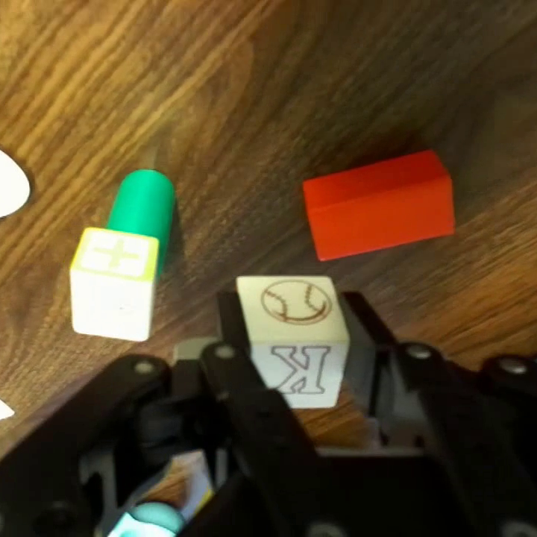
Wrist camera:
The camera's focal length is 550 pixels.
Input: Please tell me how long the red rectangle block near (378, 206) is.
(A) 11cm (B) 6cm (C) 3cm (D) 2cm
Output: B
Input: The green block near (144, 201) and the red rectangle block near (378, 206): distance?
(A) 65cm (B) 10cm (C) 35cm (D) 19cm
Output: B
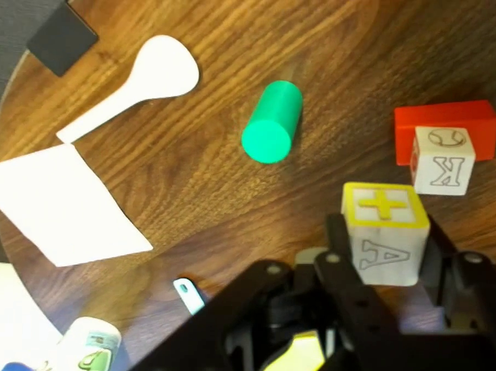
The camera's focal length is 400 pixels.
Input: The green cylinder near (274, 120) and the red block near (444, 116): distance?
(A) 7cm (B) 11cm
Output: B
